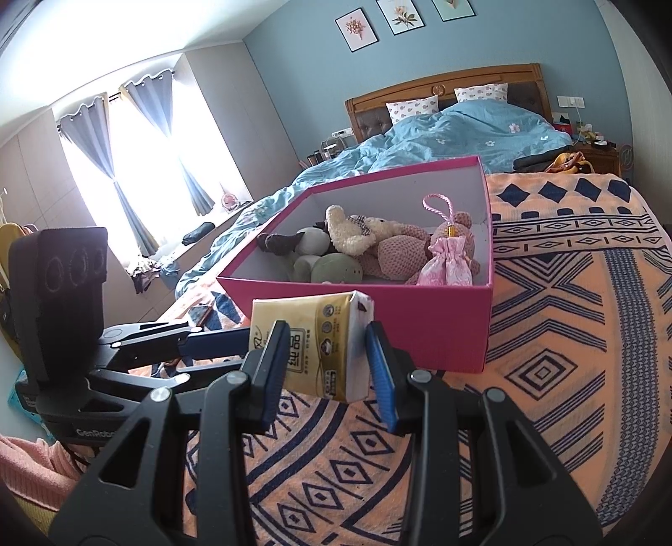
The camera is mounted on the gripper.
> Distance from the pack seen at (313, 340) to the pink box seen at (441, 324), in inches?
My estimate is 3.7 inches.
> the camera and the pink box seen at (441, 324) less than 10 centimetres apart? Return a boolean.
false
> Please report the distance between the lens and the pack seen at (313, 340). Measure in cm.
12.0 centimetres.
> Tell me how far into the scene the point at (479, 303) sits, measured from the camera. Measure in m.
Depth: 0.134 metres.
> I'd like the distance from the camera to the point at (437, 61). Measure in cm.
The point at (437, 61) sits about 140.8 centimetres away.
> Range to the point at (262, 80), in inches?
It's roughly 93.9 inches from the lens.
